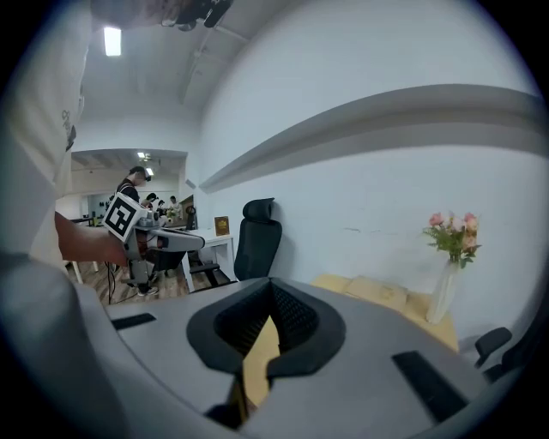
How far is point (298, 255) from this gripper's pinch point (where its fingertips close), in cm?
74.1

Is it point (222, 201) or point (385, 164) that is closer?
point (385, 164)

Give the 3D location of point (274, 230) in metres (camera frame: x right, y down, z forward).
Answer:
(0.012, 0.082, 0.761)

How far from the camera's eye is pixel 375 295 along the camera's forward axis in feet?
1.178

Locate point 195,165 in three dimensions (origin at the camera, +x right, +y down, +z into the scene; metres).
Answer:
(-1.439, -0.952, 2.111)

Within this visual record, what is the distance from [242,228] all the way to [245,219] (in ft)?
0.291

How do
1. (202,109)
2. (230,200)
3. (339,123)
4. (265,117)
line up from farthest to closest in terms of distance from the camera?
1. (202,109)
2. (230,200)
3. (265,117)
4. (339,123)

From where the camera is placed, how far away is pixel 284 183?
841 mm

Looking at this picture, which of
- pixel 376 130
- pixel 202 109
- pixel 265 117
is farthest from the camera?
pixel 202 109

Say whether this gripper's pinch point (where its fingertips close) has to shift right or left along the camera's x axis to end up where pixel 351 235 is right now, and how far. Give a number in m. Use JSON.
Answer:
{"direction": "right", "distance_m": 0.376}

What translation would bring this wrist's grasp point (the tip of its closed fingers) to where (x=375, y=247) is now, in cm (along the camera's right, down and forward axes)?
(45.5, 8.3, 36.8)

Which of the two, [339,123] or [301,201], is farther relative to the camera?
[301,201]

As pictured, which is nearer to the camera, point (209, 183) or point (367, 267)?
point (367, 267)

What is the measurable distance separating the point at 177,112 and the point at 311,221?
118.70 inches

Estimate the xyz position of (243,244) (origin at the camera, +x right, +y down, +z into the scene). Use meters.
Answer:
(-0.239, 0.230, 1.019)

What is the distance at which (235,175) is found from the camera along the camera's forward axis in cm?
134.1

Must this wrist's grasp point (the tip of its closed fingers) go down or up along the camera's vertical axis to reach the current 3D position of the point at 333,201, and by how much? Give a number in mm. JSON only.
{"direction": "up", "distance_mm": 125}

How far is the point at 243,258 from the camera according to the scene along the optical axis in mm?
970

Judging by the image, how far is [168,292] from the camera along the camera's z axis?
53.56 inches

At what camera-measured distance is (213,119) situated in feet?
4.847

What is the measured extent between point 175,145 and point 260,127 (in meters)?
2.129

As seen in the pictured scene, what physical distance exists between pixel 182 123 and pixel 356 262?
316.4 centimetres

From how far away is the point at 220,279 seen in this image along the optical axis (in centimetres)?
187.1

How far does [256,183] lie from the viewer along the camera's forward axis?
42.40 inches

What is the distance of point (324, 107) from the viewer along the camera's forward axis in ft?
1.379

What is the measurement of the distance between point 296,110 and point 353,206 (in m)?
0.534

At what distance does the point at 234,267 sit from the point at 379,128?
131.7 cm
